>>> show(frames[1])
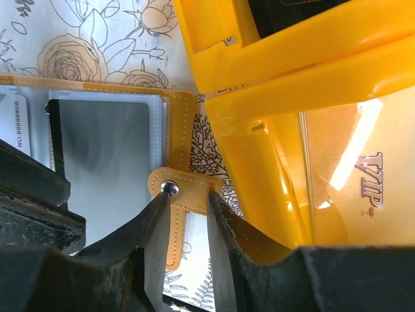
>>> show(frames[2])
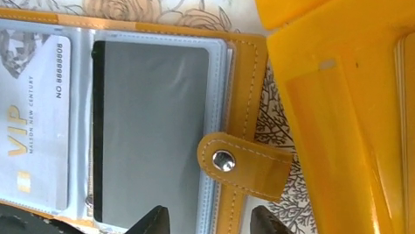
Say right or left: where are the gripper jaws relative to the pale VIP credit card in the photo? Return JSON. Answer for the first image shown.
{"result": "left"}
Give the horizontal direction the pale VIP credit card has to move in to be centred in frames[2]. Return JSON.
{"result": "right"}
